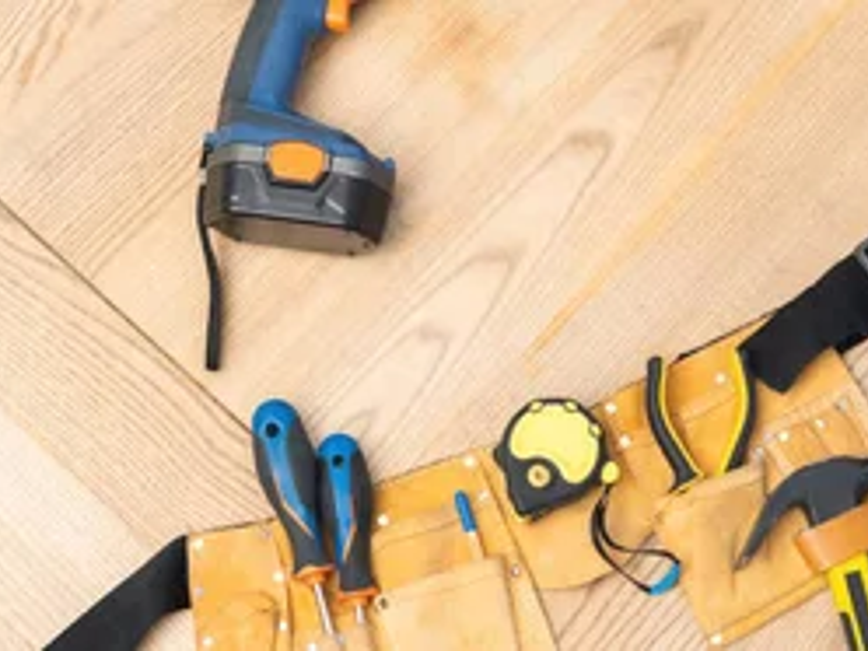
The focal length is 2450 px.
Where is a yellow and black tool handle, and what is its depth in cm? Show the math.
Pixel: (666, 428)
Edge pixels: (649, 358), (684, 488)
Size in pixels = sqrt((684 - 649)^2 + (488 - 358)^2) = 135 px
True size: about 8.4 cm
Distance = focal length * true size / size in pixels = 2450 * 8.4 / 135 = 152.4 cm
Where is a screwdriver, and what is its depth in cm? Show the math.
Pixel: (348, 519)
Edge pixels: (337, 435), (358, 624)
Size in pixels = sqrt((358 - 337)^2 + (624 - 435)^2) = 190 px
True size: about 11.8 cm
Distance = focal length * true size / size in pixels = 2450 * 11.8 / 190 = 152.2 cm
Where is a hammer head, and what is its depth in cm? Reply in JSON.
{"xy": [834, 488], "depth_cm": 152.6}
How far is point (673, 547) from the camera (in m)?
1.52
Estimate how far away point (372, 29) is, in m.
1.64
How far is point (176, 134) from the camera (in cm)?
162.1
